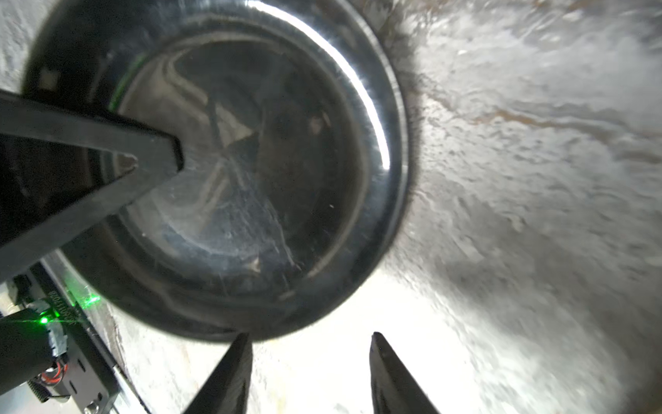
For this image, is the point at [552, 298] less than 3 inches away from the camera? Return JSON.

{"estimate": false}

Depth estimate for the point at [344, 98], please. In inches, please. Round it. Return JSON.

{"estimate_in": 4}

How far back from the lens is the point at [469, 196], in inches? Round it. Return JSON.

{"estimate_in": 4}

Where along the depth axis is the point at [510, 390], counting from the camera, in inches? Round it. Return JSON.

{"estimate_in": 5}

